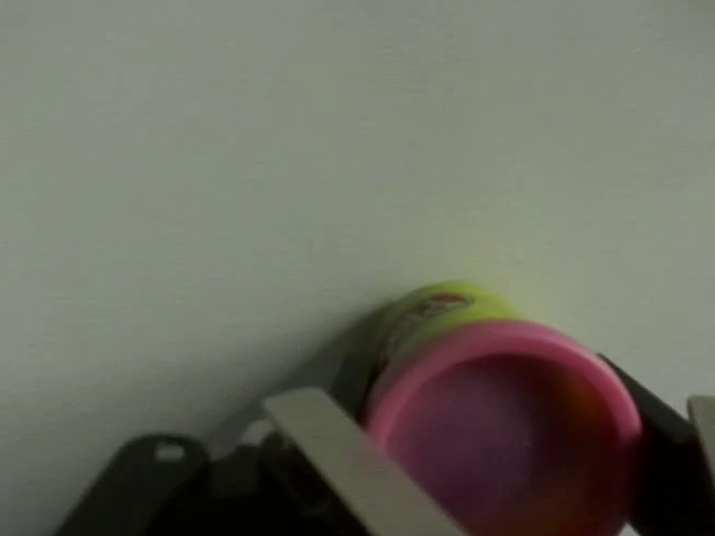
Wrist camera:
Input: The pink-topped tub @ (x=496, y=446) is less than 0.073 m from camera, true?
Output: No.
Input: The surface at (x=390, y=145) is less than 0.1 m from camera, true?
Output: No.
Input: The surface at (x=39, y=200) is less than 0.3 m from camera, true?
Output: Yes.
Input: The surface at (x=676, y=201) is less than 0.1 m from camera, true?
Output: No.
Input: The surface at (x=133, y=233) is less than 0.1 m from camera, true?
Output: No.
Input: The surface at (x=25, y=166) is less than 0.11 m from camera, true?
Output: No.
